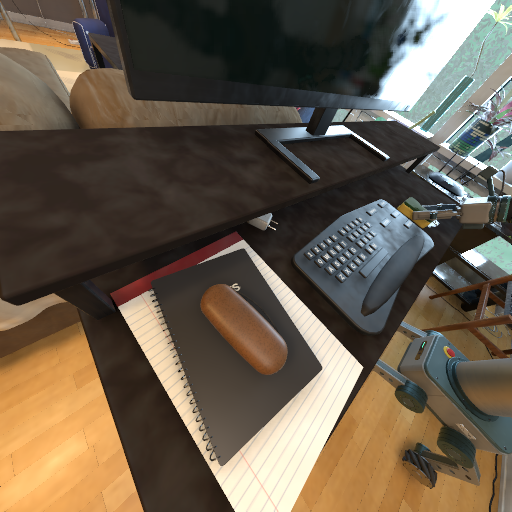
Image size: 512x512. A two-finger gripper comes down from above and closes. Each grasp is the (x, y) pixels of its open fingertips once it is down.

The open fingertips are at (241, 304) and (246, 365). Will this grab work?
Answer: No

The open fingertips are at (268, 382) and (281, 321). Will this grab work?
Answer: No

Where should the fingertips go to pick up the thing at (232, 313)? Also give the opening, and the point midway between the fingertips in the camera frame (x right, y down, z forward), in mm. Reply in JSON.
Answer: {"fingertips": [[220, 351], [258, 309]], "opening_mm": 70, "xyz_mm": [-19, 92, 233]}

